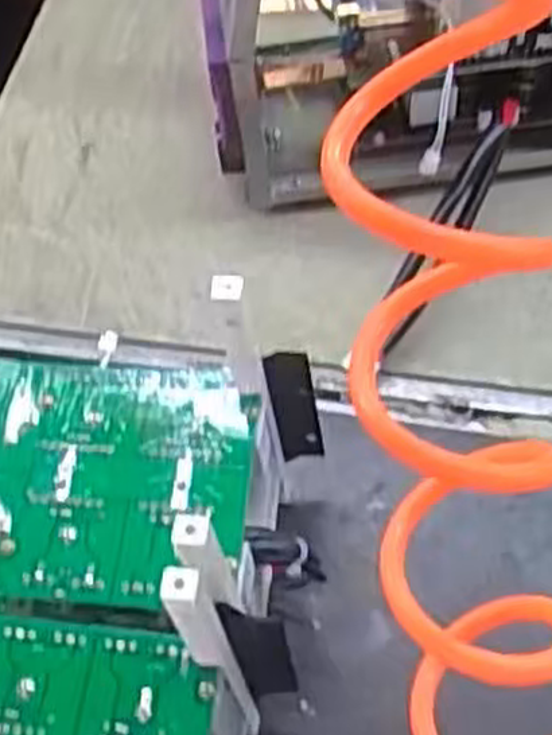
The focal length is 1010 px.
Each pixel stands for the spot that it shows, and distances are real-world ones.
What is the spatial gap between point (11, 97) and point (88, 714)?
1.720 feet

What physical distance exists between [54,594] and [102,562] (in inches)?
0.94

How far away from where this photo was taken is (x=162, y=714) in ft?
1.380

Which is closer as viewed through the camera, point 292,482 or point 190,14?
point 292,482

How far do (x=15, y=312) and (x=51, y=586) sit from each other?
0.285 m

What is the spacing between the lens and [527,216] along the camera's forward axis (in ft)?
2.281

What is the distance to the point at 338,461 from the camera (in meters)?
0.622

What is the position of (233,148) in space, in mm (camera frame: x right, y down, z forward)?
(-28, -147, 667)

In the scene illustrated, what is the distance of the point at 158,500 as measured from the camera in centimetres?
46.5

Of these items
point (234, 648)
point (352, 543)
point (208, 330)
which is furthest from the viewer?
point (208, 330)

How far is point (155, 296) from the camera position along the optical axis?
0.676 m

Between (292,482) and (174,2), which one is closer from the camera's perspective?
(292,482)

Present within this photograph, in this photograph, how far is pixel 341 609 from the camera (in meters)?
0.569

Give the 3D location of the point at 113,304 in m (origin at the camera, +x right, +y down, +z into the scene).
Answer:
(-0.109, -0.043, 0.679)

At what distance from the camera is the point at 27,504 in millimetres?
469

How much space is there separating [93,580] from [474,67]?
1.319 ft

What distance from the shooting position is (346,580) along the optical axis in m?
0.575

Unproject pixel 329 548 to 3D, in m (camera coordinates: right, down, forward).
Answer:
(0.030, 0.101, 0.583)

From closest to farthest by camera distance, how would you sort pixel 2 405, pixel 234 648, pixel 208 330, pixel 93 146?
pixel 234 648 < pixel 2 405 < pixel 208 330 < pixel 93 146

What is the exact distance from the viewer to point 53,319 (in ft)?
2.244

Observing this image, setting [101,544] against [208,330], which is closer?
[101,544]

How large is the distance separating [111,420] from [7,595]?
9.1cm

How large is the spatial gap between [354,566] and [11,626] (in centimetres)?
20.8
